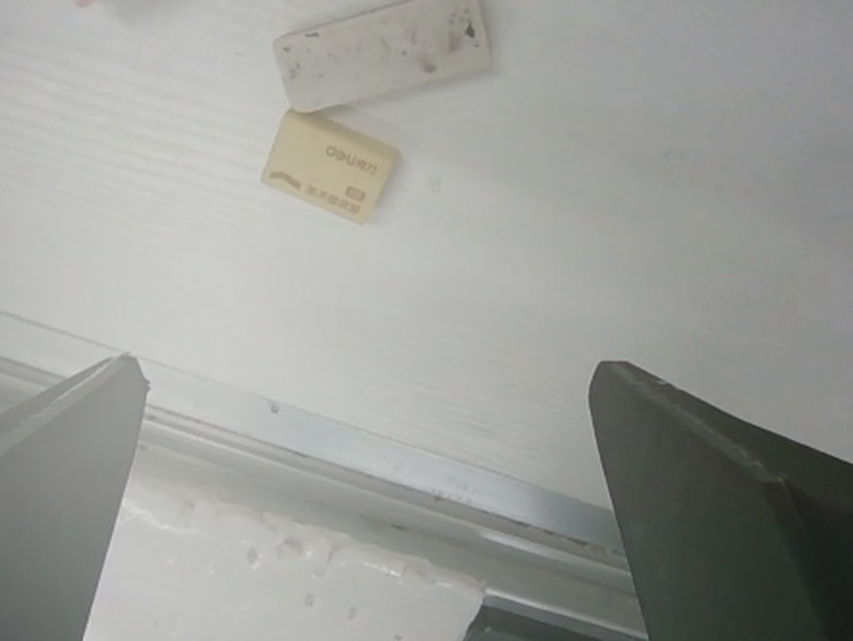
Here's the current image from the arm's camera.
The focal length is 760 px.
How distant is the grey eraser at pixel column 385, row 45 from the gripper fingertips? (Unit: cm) 8.9 cm
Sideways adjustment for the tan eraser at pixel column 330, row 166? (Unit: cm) left: 0.9 cm
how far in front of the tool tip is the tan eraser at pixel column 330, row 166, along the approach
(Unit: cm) 7.5 cm
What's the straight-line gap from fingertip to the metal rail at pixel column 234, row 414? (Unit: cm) 14.0 cm
